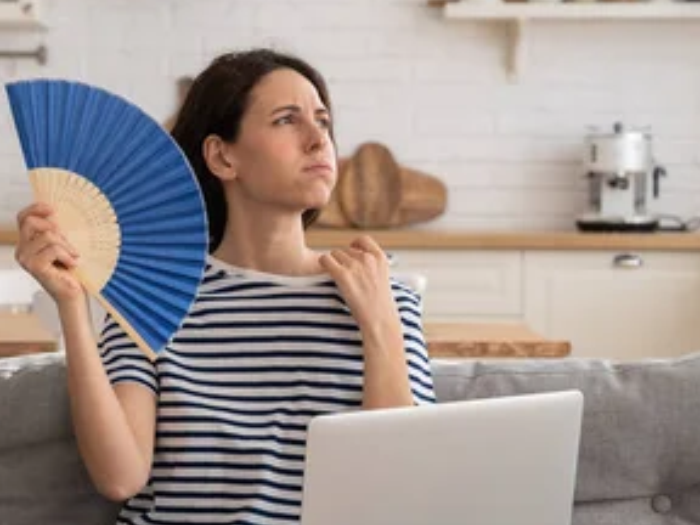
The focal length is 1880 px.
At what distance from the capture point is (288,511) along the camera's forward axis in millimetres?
2199

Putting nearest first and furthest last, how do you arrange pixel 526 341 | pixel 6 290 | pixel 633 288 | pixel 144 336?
1. pixel 144 336
2. pixel 526 341
3. pixel 6 290
4. pixel 633 288

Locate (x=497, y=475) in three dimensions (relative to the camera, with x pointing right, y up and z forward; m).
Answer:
(0.16, -0.23, 2.02)

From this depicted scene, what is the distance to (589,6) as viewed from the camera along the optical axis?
19.4ft

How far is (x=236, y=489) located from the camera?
7.21 feet

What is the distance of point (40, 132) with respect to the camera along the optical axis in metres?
2.07

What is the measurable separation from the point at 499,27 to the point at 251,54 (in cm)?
373

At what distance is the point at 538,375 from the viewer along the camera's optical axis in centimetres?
240

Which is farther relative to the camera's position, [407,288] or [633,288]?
[633,288]

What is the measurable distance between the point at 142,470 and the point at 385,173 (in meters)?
3.88

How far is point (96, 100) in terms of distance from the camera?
2060mm

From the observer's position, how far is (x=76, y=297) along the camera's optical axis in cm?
211

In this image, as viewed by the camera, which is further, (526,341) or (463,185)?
(463,185)

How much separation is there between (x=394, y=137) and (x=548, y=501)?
13.4 feet

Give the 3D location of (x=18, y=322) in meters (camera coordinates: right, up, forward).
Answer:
(-0.68, -0.12, 3.80)

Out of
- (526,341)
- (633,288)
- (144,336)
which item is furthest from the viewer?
(633,288)

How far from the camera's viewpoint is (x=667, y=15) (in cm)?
591

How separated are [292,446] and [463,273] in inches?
134

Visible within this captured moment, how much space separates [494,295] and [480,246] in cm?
15

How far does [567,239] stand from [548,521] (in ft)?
11.5

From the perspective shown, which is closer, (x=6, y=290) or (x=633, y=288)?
(x=6, y=290)

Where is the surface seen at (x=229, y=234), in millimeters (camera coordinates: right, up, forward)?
(-158, 37, 2456)

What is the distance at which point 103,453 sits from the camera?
7.09ft
